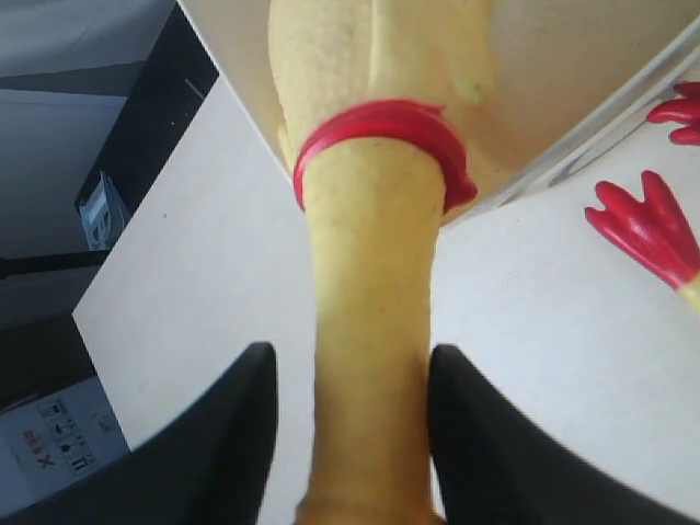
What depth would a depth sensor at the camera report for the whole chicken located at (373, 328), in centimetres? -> About 11.1 cm.
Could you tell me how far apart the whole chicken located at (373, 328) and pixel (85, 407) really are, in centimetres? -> About 130.1 cm.
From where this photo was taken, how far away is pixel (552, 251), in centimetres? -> About 29.9 cm.
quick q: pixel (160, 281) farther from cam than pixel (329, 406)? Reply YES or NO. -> YES.
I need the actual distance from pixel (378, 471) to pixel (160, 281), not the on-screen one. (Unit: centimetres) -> About 48.1 cm.
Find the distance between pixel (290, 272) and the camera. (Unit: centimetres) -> About 42.7 cm.
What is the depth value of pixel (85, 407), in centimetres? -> About 122.7 cm.
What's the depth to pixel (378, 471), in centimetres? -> About 10.5 cm.
